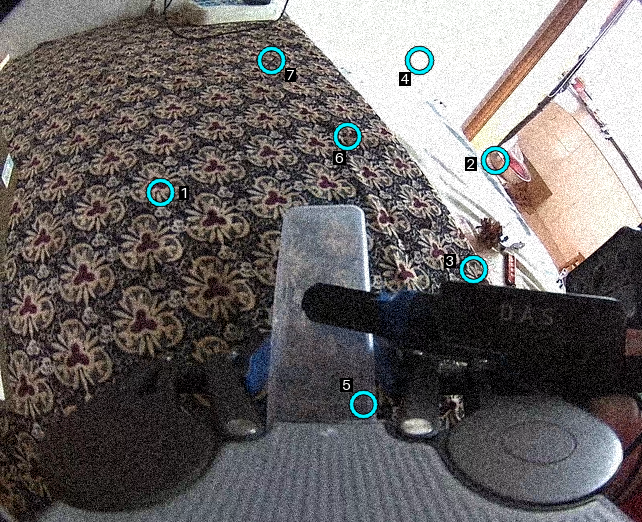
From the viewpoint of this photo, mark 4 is 735 mm away.
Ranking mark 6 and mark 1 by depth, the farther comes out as mark 6.
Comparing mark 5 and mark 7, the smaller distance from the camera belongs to mark 5.
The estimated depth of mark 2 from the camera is 1505 mm.
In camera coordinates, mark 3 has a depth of 255 mm.
